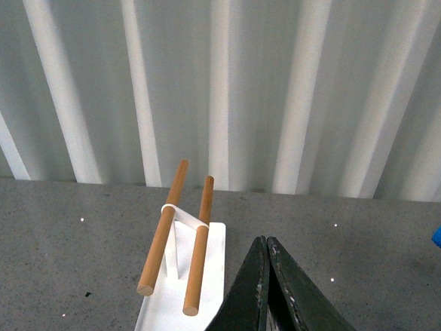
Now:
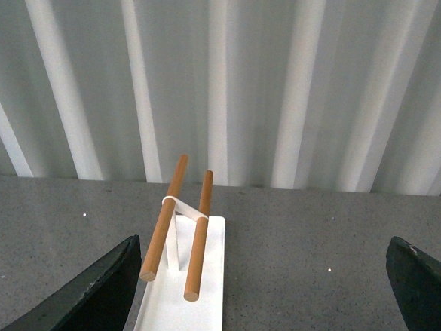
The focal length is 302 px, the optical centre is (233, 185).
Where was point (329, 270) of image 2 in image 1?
[332, 279]
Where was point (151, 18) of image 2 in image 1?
[151, 20]
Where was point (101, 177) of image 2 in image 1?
[99, 180]
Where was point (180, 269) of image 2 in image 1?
[179, 278]
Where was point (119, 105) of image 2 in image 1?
[118, 108]
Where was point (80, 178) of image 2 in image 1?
[78, 181]
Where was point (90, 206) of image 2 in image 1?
[87, 210]
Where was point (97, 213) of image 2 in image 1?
[95, 217]
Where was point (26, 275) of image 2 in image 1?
[21, 283]
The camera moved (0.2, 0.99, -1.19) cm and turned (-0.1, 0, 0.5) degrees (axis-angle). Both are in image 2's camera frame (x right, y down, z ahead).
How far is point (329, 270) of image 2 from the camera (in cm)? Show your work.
Match in image 1: (332, 279)
Lens distortion: small
With the camera's turn undone = (332, 279) rotated by (0.1, 0, -0.5) degrees = (333, 278)
Parallax in y = 278 - 270 = 8 px, too small to triangulate
Estimated depth: about 48.1 cm
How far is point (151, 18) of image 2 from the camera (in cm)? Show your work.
Match in image 1: (151, 20)
Lens distortion: small
With the camera's turn undone = (151, 20) rotated by (0.1, 0, -0.5) degrees = (149, 20)
Parallax in x = 149 - 151 = -2 px, too small to triangulate
Estimated depth: about 49.6 cm
